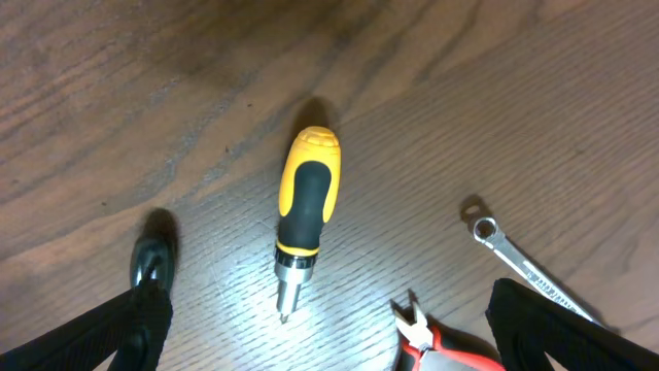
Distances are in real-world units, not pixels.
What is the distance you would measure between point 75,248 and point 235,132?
0.115 metres

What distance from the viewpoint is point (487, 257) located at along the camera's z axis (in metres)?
0.215

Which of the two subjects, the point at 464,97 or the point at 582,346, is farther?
the point at 464,97

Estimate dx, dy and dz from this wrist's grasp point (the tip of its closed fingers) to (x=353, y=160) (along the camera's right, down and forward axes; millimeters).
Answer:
(16, -49, 99)

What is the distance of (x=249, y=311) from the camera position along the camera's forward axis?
0.686ft

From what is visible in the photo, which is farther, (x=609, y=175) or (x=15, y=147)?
(x=609, y=175)

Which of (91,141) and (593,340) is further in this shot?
(91,141)

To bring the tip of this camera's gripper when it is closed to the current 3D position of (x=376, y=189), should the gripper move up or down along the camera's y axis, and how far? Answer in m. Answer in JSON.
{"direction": "up", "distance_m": 0.032}

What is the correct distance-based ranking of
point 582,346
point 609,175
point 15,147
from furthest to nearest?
point 609,175, point 15,147, point 582,346

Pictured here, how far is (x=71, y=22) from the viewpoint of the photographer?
0.543ft

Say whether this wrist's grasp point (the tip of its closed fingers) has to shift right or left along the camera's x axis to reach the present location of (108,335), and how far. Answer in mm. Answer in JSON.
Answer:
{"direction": "left", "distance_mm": 46}

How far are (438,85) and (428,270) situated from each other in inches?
4.49

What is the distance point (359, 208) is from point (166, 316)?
0.127m

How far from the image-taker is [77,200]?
0.185 m

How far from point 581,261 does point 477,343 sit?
0.089 meters

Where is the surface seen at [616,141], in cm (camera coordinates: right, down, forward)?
(18.0, -2.6, 20.5)

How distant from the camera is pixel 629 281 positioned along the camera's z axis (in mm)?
229

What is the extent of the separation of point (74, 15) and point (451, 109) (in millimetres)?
204

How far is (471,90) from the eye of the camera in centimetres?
19.1

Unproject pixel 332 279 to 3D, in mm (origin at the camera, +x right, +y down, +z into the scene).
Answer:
(3, 60, 209)

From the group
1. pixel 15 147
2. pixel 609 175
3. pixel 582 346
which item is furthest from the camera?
pixel 609 175

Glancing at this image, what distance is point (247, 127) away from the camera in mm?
184

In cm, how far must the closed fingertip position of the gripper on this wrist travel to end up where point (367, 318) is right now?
13.6

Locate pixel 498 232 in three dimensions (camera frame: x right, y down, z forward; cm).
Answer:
(10.1, 2.8, 19.5)

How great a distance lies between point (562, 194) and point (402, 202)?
0.343 feet

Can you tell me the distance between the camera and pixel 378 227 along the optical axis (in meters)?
0.204

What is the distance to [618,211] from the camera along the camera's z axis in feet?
0.710
